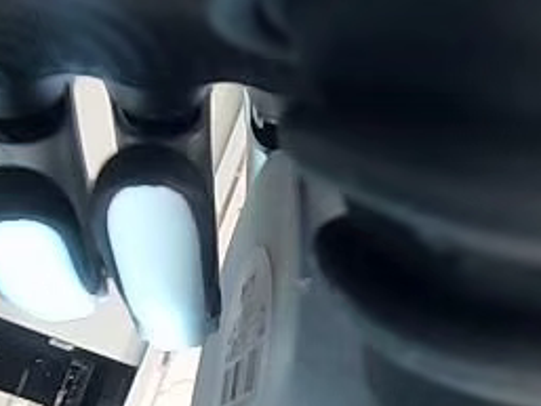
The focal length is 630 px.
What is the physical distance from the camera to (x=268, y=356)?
3.56 inches

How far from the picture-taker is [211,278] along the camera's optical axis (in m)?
0.113

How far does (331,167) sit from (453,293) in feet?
0.056

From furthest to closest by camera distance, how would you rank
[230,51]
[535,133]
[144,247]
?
[144,247]
[230,51]
[535,133]

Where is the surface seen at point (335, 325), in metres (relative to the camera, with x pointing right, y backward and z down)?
(0.008, -0.081, 0.016)

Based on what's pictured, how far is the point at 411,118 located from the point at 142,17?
0.120 feet

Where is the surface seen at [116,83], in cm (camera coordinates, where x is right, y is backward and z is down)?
(-2.1, -9.4, -1.6)

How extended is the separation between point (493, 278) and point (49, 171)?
79 mm

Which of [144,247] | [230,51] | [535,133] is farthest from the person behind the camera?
[144,247]

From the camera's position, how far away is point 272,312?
93 millimetres

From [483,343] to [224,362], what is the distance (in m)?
0.068

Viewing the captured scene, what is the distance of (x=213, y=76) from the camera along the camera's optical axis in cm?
8.8

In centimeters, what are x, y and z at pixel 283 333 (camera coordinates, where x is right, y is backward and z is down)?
(0.2, -8.6, 1.8)

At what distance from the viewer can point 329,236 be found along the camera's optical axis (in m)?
0.072

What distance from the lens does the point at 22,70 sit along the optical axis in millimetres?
94

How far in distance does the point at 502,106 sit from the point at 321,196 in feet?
0.119

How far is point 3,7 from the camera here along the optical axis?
8.1cm

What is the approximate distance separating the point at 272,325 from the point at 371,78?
4.5cm

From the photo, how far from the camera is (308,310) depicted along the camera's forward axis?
0.268ft

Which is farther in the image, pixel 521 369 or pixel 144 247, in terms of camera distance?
pixel 144 247

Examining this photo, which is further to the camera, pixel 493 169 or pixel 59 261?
pixel 59 261

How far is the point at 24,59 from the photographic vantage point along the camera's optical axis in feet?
0.296

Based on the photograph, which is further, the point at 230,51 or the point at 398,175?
the point at 230,51
